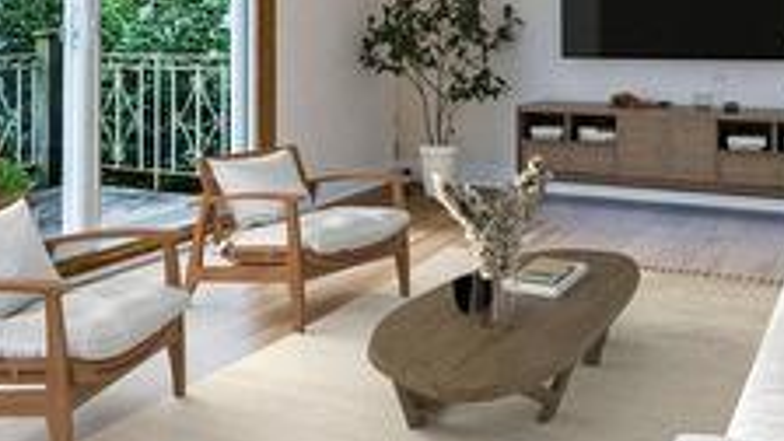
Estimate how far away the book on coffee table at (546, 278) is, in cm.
326.5
